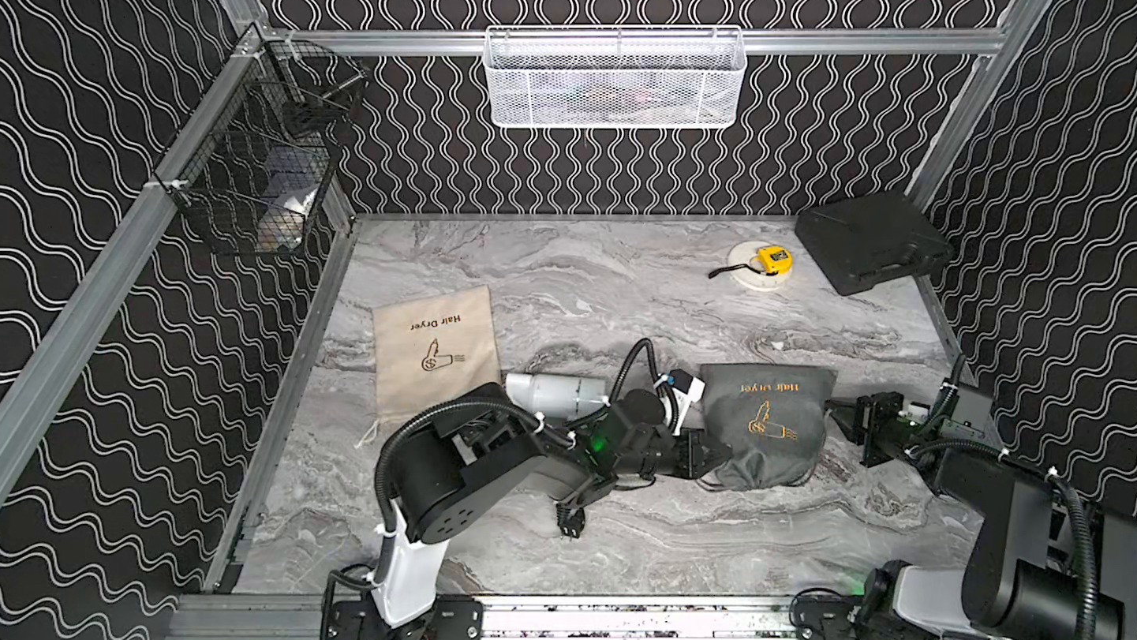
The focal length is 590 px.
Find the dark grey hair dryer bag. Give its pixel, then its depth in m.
(766, 420), 0.881 m
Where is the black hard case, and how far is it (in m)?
(859, 248), 1.118 m
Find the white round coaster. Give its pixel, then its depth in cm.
(745, 252), 116.8 cm
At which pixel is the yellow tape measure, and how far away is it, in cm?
(776, 260), 112.5 cm
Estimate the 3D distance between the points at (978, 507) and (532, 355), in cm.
66.8
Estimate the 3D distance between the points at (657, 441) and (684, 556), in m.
0.182
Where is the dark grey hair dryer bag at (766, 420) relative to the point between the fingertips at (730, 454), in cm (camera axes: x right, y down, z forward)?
6.1, -4.3, 2.7
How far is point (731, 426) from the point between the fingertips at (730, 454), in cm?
4.9
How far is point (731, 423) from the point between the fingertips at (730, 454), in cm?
5.8
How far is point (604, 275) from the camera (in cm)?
113.4
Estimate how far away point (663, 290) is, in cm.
111.9
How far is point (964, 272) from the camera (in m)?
1.074
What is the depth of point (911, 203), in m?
1.196
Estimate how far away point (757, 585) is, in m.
0.798
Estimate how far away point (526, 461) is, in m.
0.511
